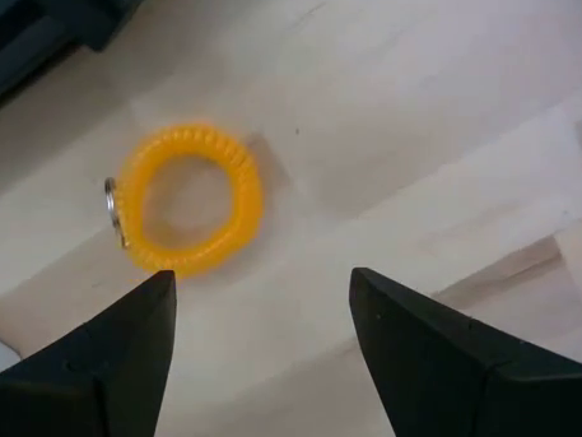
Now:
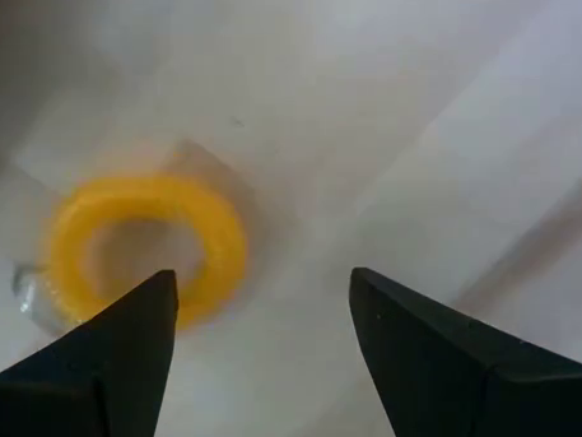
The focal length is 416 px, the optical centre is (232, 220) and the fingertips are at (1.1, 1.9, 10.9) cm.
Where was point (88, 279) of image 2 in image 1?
[144, 211]
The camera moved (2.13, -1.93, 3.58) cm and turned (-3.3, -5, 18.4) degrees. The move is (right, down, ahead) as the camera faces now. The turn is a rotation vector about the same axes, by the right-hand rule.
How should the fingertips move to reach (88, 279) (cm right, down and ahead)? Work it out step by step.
Match in image 1: (144, 211)
Lens distortion: small
Without the rotation = (144, 211) rotated by (3.3, 5, -18.4) degrees = (179, 210)
Shift in x = 179 − 88 = 91 px
Pixels from centre = 179 − 232 = -53 px
Depth = (focal length × move right − pixels from centre × move ahead) ÷ shift = (416 × 2.13 − (-53) × 3.58) ÷ 91 = (886.08 − (-189.74)) ÷ 91 = 1075.82 ÷ 91 = 11.8 cm
Right of the camera = (x − centre x) × depth ÷ focal length = (88 − 232) × 11.8 ÷ 416 = -4.1 cm
Down from the camera = (y − centre y) × depth ÷ focal length = (279 − 220) × 11.8 ÷ 416 = 1.7 cm
From the fingertips = (right, down, depth) − fingertips = (-4.1, 1.7, 11.8) − (1.1, 1.9, 10.9) = (-5.2, -0.2, 0.9) cm
Would the fingertips close on that exact spot? no
